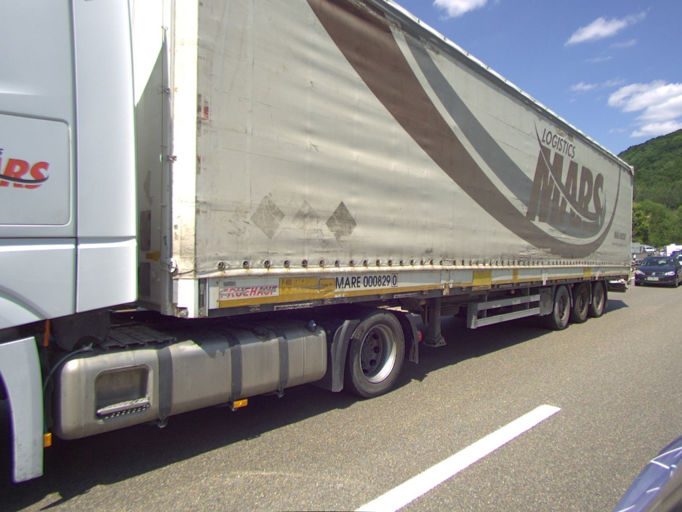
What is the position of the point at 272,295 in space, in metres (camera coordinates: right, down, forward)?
(-0.55, 0.30, 3.33)

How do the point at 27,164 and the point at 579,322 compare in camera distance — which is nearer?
the point at 27,164

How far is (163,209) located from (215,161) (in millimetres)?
502

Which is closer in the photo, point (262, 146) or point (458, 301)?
point (262, 146)

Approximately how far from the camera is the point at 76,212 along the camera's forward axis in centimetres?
250

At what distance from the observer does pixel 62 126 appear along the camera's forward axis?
2.46 meters

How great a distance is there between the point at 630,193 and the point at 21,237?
13944 mm

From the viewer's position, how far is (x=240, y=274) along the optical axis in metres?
3.20

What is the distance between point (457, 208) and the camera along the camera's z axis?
5489 mm

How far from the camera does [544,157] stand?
24.9ft

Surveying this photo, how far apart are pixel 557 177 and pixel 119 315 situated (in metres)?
7.63

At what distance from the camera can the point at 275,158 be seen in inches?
136

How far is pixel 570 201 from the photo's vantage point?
8.48 m

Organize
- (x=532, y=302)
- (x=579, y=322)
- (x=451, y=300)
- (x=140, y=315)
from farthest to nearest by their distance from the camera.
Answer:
(x=579, y=322) → (x=532, y=302) → (x=451, y=300) → (x=140, y=315)

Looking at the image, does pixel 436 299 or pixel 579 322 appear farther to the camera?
pixel 579 322

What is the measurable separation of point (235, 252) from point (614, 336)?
7534 mm

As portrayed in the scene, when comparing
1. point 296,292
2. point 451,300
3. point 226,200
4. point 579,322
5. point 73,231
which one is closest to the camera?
point 73,231

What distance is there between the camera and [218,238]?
10.0 feet

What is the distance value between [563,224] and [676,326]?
3.39 meters

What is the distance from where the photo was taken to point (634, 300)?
1400 centimetres

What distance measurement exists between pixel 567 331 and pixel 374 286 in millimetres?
5619

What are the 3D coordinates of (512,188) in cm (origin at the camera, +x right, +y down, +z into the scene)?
(265, -100, 665)

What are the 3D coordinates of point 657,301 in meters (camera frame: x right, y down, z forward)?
(9.82, 1.37, 13.61)
